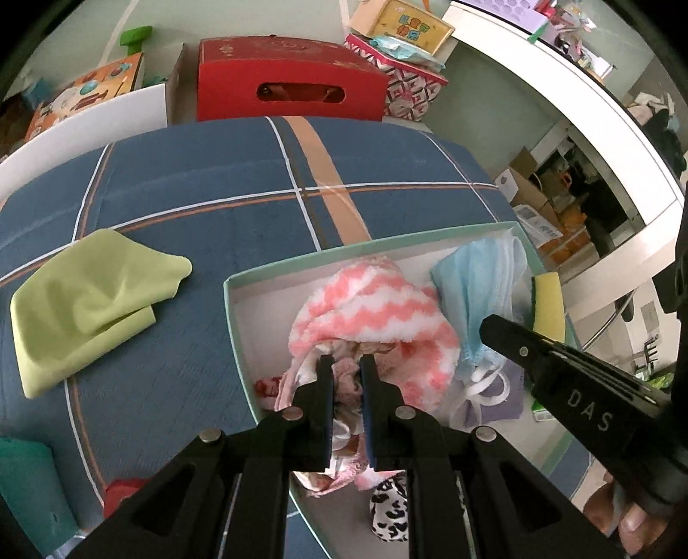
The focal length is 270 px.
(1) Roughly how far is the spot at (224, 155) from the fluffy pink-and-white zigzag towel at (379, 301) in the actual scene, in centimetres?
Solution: 20 centimetres
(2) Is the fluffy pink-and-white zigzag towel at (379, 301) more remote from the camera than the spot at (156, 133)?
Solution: no
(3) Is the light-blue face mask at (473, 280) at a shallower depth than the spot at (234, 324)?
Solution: no
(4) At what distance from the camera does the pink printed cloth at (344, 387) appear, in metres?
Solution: 0.11 metres
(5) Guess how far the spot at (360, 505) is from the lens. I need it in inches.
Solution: 5 inches
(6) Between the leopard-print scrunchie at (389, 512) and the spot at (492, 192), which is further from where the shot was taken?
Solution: the spot at (492, 192)
